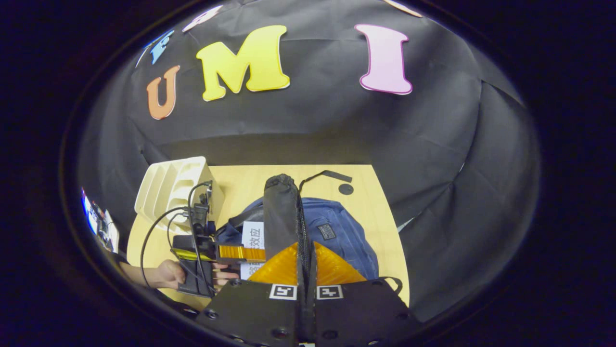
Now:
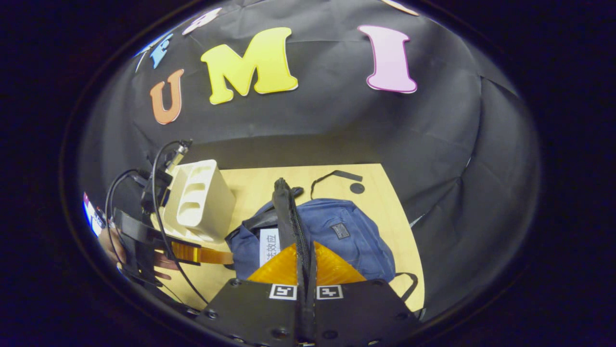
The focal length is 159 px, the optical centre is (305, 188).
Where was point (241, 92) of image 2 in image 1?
[234, 89]
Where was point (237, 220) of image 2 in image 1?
[224, 217]
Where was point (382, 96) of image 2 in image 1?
[375, 96]
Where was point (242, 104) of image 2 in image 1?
[234, 101]
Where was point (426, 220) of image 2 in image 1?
[415, 223]
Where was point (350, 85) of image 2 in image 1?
[342, 84]
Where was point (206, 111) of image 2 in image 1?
[199, 108]
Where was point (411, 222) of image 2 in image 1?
[399, 226]
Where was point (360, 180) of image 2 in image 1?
[349, 181]
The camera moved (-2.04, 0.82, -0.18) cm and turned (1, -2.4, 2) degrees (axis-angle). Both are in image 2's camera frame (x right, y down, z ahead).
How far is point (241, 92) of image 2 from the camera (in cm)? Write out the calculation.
In image 1: (234, 89)
Lens distortion: too large to triangulate
Estimated depth ≈ 44.0 cm
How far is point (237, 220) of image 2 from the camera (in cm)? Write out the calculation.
In image 1: (224, 217)
Lens distortion: too large to triangulate
Estimated depth ≈ 51.3 cm
